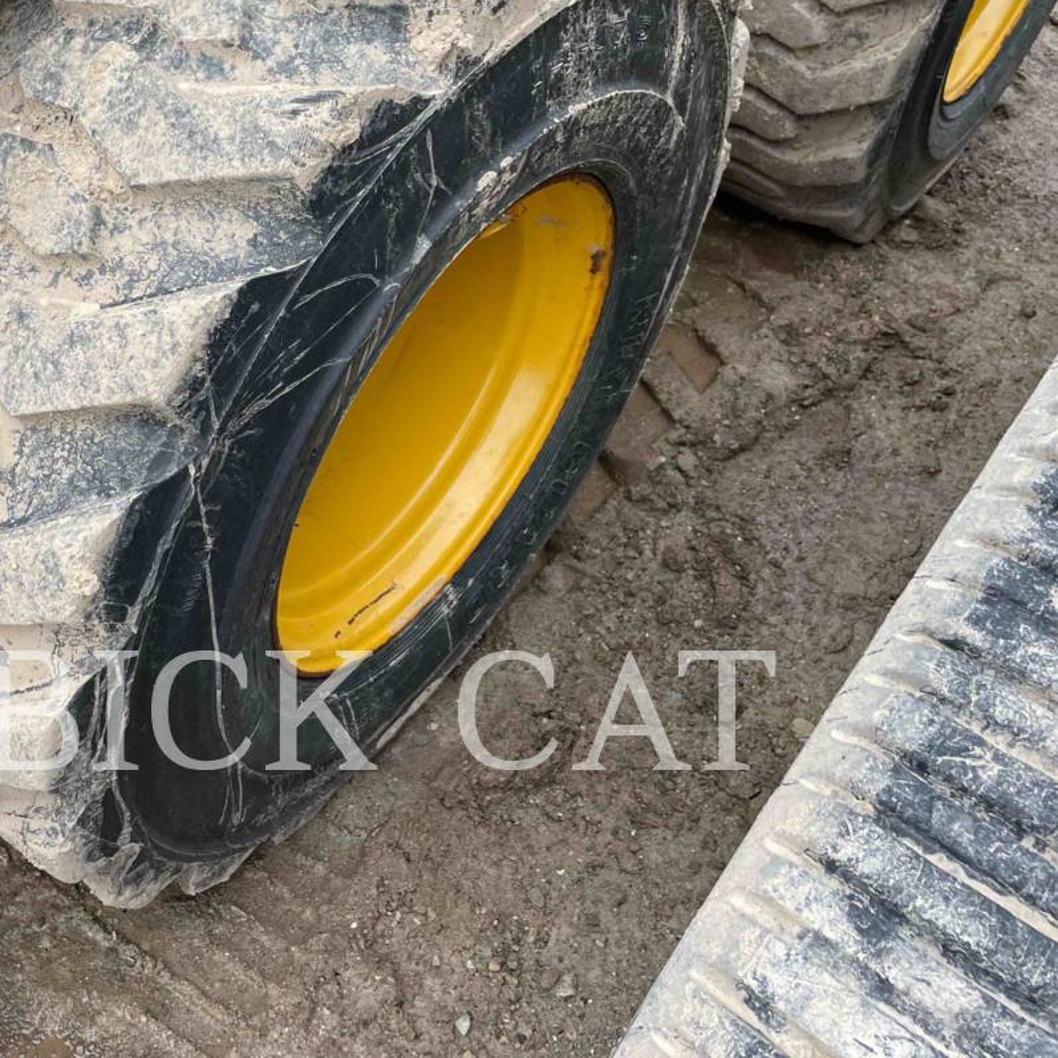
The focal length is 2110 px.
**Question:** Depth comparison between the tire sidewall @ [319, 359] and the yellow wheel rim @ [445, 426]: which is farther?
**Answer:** The yellow wheel rim

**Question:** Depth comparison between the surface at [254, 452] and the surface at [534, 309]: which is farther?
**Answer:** The surface at [534, 309]

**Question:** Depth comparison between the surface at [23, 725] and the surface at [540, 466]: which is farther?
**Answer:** The surface at [540, 466]

